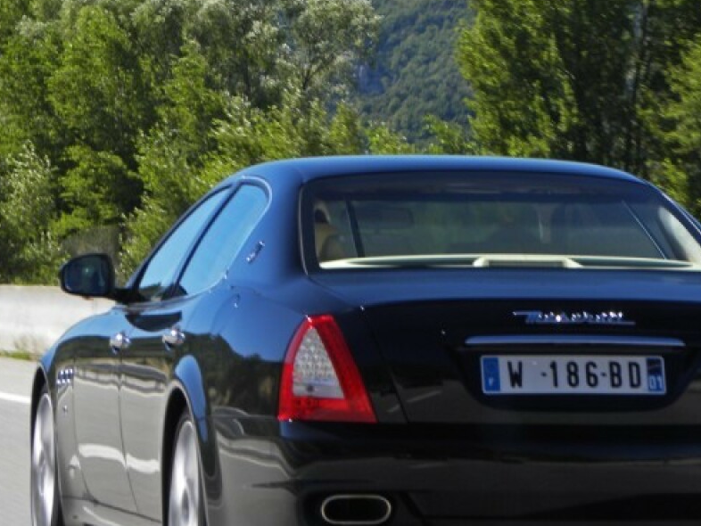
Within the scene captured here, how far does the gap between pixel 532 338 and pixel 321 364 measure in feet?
1.82

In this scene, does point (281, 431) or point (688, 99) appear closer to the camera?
point (281, 431)

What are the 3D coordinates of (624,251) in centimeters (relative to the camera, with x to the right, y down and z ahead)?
(84, -3, 700)

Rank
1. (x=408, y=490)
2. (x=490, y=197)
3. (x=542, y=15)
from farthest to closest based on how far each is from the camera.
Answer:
(x=542, y=15), (x=490, y=197), (x=408, y=490)

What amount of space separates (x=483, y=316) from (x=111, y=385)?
199cm

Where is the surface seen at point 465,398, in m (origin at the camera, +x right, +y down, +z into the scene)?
(0.30, 0.35, 5.96)

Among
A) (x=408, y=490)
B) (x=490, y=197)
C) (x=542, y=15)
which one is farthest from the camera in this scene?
(x=542, y=15)

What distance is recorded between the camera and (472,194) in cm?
706

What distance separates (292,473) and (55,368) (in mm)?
2740

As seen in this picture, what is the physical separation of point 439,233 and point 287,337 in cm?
103

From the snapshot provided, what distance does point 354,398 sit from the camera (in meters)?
5.97

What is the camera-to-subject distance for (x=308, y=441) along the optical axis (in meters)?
5.95

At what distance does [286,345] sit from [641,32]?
232 feet

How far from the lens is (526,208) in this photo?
708cm

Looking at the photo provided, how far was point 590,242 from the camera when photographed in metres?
7.00

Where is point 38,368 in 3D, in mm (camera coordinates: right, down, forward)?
(-1196, 406, 8888)

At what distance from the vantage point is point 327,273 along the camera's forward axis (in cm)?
643

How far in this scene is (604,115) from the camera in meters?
75.0

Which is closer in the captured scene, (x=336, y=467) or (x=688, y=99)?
(x=336, y=467)

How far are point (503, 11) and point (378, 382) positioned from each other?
6813 cm

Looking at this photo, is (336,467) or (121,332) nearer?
(336,467)

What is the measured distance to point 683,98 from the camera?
74.4 meters

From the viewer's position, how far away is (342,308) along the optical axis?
240 inches
